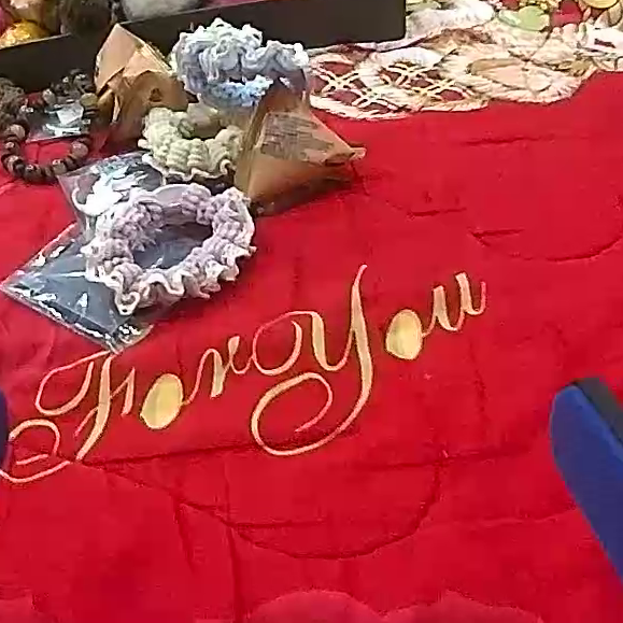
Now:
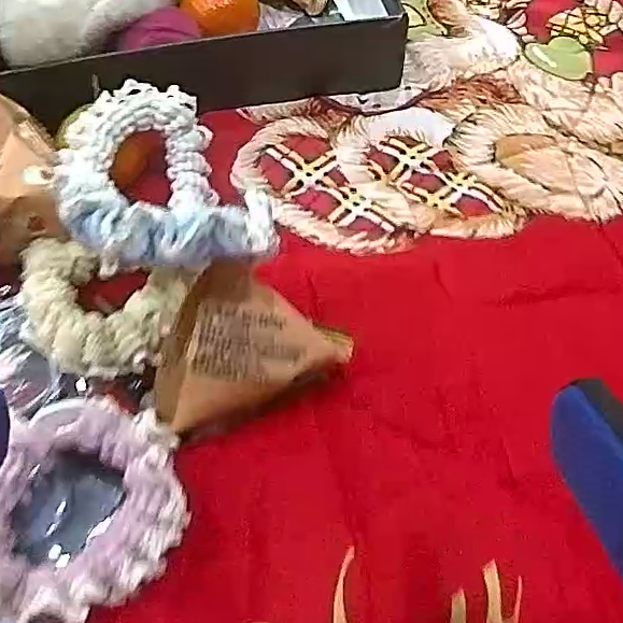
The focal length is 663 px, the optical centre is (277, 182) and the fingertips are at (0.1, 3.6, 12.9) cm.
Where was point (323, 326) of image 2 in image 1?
[345, 140]
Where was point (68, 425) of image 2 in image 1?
[174, 200]
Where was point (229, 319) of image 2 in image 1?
[284, 121]
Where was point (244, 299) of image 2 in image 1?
[293, 109]
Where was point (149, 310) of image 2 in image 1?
[231, 136]
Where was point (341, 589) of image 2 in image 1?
[357, 286]
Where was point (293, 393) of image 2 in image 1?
[325, 187]
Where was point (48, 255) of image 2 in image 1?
[163, 114]
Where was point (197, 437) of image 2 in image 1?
[260, 210]
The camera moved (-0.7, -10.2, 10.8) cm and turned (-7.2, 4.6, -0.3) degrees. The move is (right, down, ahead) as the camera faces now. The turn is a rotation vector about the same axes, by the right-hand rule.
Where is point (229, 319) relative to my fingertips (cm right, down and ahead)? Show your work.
Same point in image 1: (284, 121)
Lens distortion: small
With the camera's turn undone = (284, 121) rotated by (7.2, -4.6, 0.3) degrees = (231, 35)
Parallax in y = 35 - 319 = -284 px
Pixels from centre = 35 - 182 = -147 px
Depth = (focal length × move down - pixels from centre × move ahead) / parallax = (663 × (-10.2) - (-147) × 10.8) / (-284) = (-6762.6 - (-1587.6)) / (-284) = -5175 / (-284) = 18.2 cm
Right of the camera = (x - centre x) × depth / focal length = (229 - 277) × 18.2 / 663 = -1.3 cm
Down from the camera = (y - centre y) × depth / focal length = (319 - 182) × 18.2 / 663 = 3.8 cm
Offset = (right, down, depth) - fingertips = (-1.3, 3.8, 18.2) - (0.1, 3.6, 12.9) = (-1.4, 0.2, 5.3) cm
Would closing now pinch that exact spot? no
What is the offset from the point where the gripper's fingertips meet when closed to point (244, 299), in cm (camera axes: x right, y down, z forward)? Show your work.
Same point in image 1: (293, 109)
Lens distortion: small
With the camera's turn undone = (293, 109) rotated by (7.2, -4.6, 0.3) degrees = (240, 23)
Parallax in y = 23 - 299 = -276 px
Pixels from centre = 23 - 182 = -159 px
Depth = (focal length × move down - pixels from centre × move ahead) / parallax = (663 × (-10.2) - (-159) × 10.8) / (-276) = (-6762.6 - (-1717.2)) / (-276) = -5045.4 / (-276) = 18.3 cm
Right of the camera = (x - centre x) × depth / focal length = (244 - 277) × 18.3 / 663 = -0.9 cm
Down from the camera = (y - centre y) × depth / focal length = (299 - 182) × 18.3 / 663 = 3.2 cm
Offset = (right, down, depth) - fingertips = (-0.9, 3.2, 18.3) - (0.1, 3.6, 12.9) = (-1.0, -0.4, 5.4) cm
Would closing now pinch that exact spot? no
